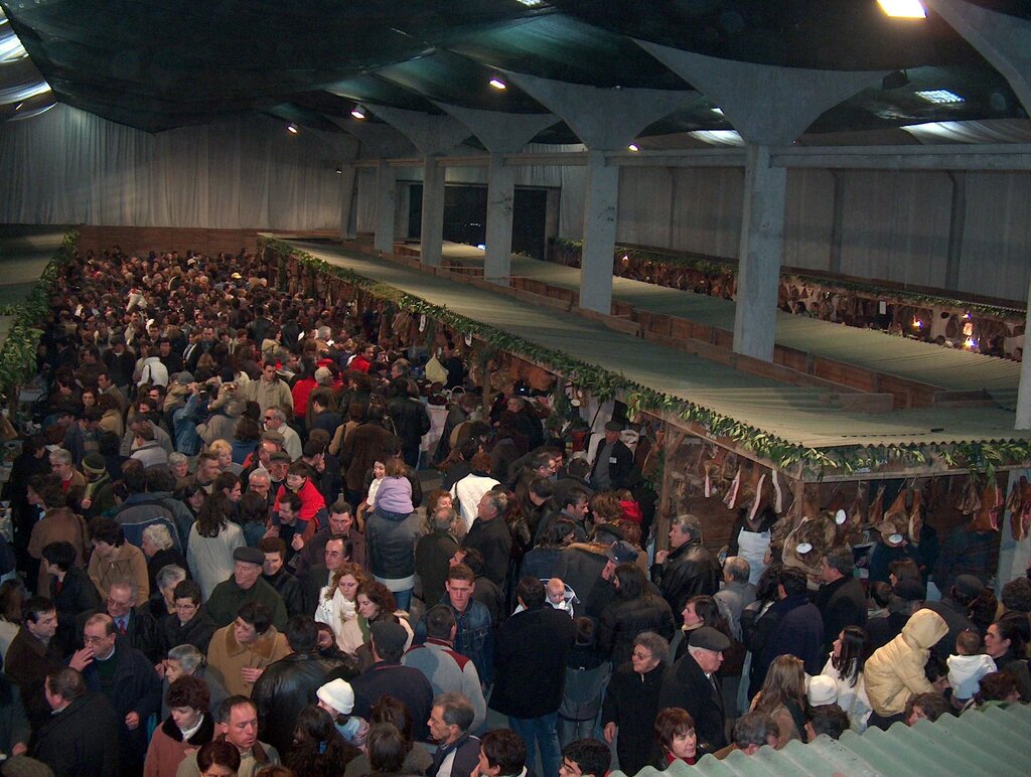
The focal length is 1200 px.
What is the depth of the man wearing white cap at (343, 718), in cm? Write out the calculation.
Opposite edges: (319, 687), (363, 745)
Physical size ≈ 33.3 cm
Size in the image = √((363 - 319)² + (745 - 687)²) = 73 px
Distance = focal length × physical size / size in the image = 1200 × 33.3 / 73 = 547.4 cm
